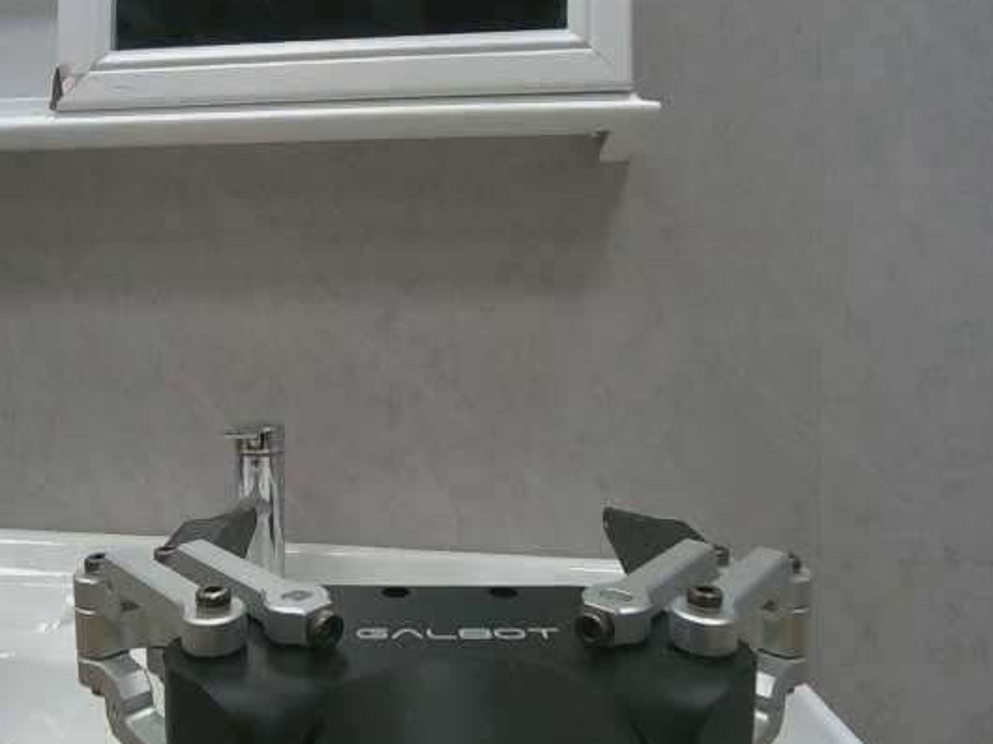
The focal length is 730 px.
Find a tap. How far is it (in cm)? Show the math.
Position in the image: (257, 441)
Opposite edges: (237, 498), (283, 498)
Size in pixels = 283 - 237 = 46 px
Real size ≈ 4.1 cm
Distance = focal length × real size / size in pixels = 730 × 4.1 / 46 = 65.1 cm
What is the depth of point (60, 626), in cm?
65.8
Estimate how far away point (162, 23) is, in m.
0.63
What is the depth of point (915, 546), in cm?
62.6
